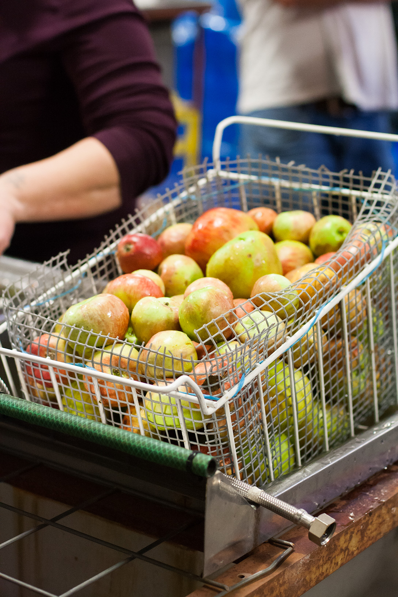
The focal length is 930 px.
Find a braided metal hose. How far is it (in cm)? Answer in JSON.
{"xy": [288, 512], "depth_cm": 95.8}
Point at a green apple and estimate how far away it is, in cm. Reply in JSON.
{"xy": [284, 394], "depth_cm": 105.8}
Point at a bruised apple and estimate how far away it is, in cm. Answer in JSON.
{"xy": [244, 262], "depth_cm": 117.3}
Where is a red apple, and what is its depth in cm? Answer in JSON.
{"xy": [216, 232], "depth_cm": 125.7}
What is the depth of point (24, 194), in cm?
142.4
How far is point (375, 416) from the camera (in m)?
1.210
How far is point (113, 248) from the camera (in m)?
1.325
